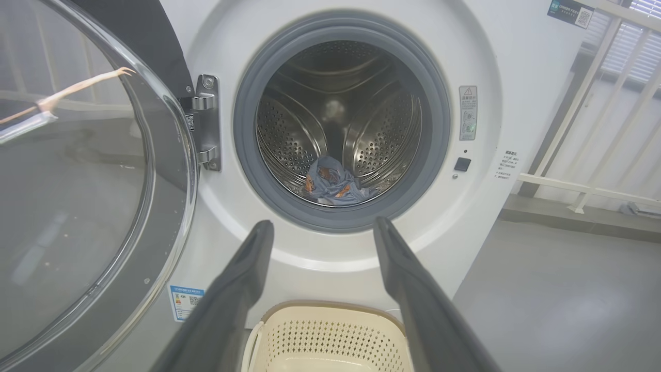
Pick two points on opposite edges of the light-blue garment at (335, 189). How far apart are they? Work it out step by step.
Physical size ≈ 8.2 cm
Endpoints: (327, 201), (349, 172)
Size in the image = √((349 - 327)² + (201 - 172)²) = 36 px
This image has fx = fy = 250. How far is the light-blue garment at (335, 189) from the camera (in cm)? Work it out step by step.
Distance from the camera = focal length · physical size / size in the image = 250 · 8.2 / 36 = 56.9 cm
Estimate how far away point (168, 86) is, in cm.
25.5
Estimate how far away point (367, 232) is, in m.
0.451
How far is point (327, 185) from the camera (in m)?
0.531
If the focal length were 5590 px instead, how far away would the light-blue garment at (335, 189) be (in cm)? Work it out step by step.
Distance from the camera = focal length · physical size / size in the image = 5590 · 8.2 / 36 = 1273.3 cm
